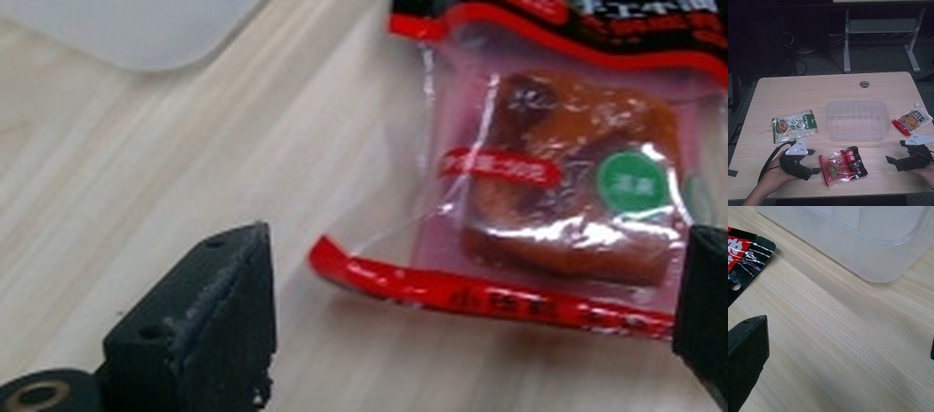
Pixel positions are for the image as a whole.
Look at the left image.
Question: How far is pixel (656, 54) located from the pack at (572, 154)?
Answer: 0.054 m or so.

Question: What's the range from the camera to pixel (37, 397)?
Answer: Approximately 0.068 m.

Question: What is the distance between pixel (96, 45) and pixel (37, 397), measured point to point?
Answer: 0.137 m or so.

Question: How far does the camera sit from the pack at (572, 154)?
Answer: Around 0.144 m.

Question: Which is closer to where the photo was taken from, pixel (484, 194) or pixel (704, 87)?
Answer: Looks like pixel (484, 194).

Question: Does pixel (107, 401) appear deeper in the image than pixel (656, 54)? Yes or no?
Answer: No.

